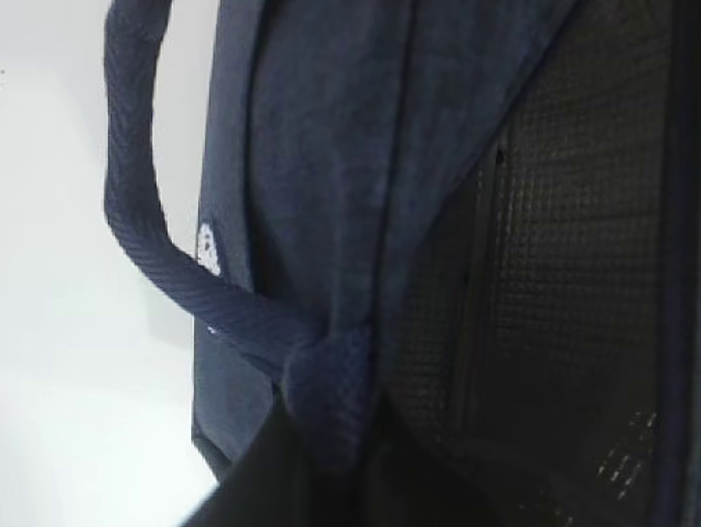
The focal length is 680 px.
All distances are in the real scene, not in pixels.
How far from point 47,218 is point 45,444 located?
0.11 metres

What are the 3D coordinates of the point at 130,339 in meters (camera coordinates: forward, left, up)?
(0.329, 0.107, -0.037)

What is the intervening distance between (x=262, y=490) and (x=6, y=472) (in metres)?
0.31

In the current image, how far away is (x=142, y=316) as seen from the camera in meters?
0.33

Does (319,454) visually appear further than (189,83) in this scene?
No

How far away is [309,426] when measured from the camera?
9.7cm

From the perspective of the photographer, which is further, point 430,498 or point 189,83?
point 189,83

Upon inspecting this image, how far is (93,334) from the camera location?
330mm

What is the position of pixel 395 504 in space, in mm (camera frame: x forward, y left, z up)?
(80, -5, -28)

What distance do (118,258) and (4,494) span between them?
0.426 feet

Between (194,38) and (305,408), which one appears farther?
(194,38)

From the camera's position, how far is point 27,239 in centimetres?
32.9

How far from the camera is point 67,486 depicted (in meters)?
0.33

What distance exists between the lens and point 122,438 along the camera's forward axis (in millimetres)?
331

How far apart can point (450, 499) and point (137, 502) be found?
0.951 ft

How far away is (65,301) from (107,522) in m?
0.11

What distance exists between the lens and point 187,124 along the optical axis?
0.32 m

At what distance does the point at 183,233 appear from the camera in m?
0.33

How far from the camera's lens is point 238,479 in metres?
0.09

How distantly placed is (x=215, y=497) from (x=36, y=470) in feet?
0.98

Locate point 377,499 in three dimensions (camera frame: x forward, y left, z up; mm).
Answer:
(81, -3, -28)
